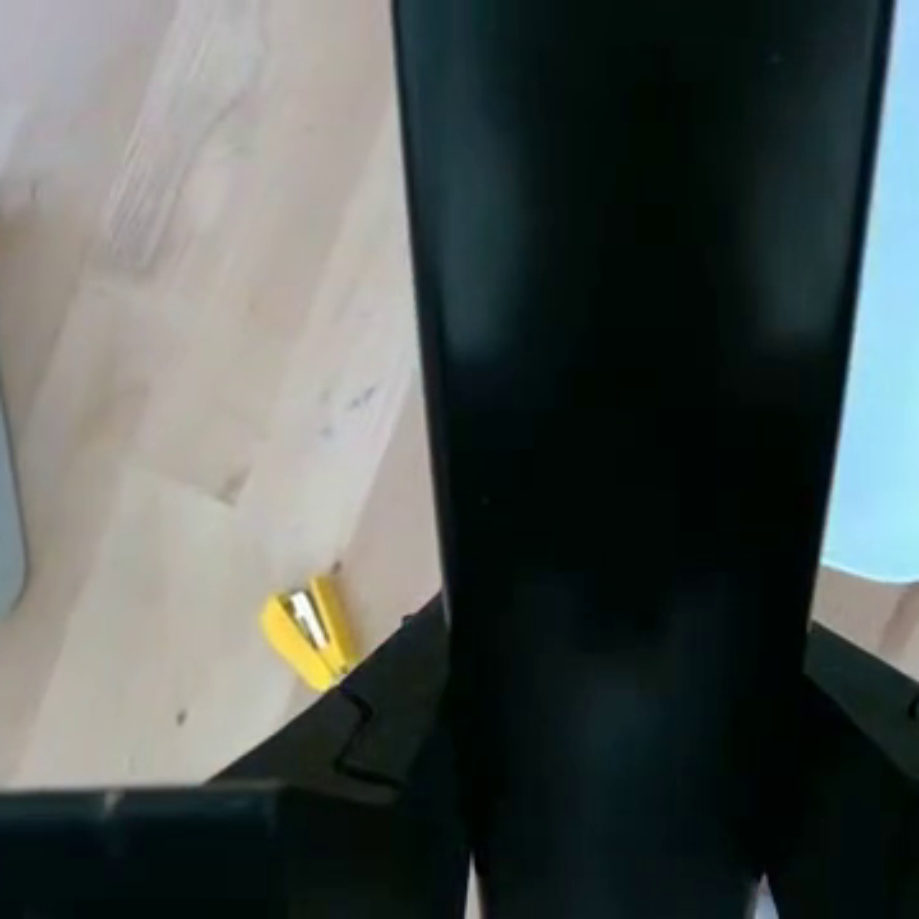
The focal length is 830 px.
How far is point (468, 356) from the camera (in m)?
0.06
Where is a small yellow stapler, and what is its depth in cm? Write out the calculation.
Pixel: (305, 629)
Opposite edges: (276, 653), (343, 623)
Size in pixels = sqrt((343 - 276)^2 + (653 - 623)^2) = 73 px
True size: about 2.6 cm
Depth = focal length * true size / size in pixels = 830 * 2.6 / 73 = 29.6 cm
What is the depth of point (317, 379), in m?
0.31
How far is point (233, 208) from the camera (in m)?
0.31
